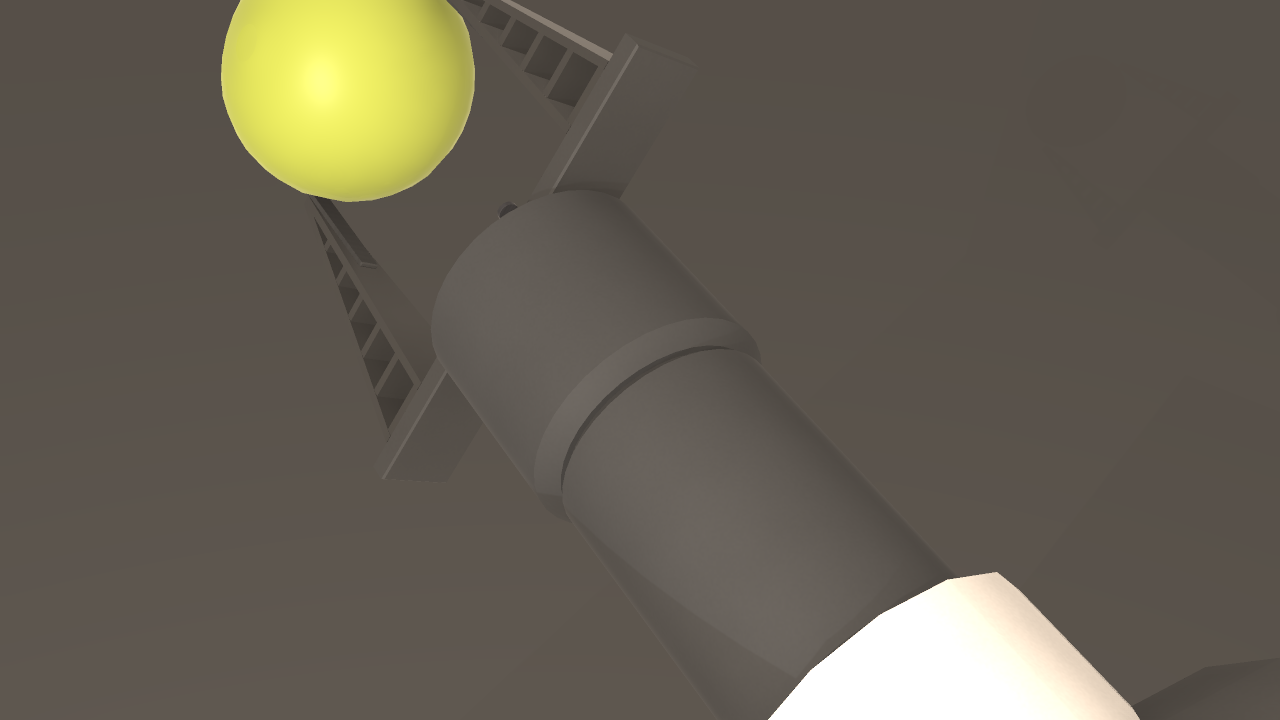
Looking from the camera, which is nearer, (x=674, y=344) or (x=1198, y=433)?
(x=674, y=344)

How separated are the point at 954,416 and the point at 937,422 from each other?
2.7cm

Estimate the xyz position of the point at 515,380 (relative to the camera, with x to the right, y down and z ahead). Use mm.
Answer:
(-27, 4, 312)

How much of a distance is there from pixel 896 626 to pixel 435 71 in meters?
0.213

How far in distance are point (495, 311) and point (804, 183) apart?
2.046 m

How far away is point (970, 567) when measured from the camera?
5.416 feet

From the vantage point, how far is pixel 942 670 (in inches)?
9.51

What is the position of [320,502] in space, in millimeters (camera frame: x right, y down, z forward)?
(-382, 170, 1729)

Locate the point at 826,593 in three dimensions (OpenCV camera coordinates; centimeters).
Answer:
(3.4, 4.2, 26.1)

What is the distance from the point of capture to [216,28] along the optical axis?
277.0 cm

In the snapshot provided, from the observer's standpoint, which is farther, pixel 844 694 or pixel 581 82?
pixel 581 82

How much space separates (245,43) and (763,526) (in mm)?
209

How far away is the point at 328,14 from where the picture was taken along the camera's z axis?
0.378 m

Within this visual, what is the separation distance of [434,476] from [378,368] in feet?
0.109

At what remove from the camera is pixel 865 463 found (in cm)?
179.1

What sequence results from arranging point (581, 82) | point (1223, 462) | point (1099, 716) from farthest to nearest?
point (1223, 462), point (581, 82), point (1099, 716)

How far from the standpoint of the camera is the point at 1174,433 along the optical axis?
1.840 metres

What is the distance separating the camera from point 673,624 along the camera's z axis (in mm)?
281

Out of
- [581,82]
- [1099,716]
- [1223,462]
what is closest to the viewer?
[1099,716]

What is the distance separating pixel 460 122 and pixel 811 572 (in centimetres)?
19.6

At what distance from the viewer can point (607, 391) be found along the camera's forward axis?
0.301 meters

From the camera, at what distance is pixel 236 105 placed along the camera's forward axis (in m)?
0.395
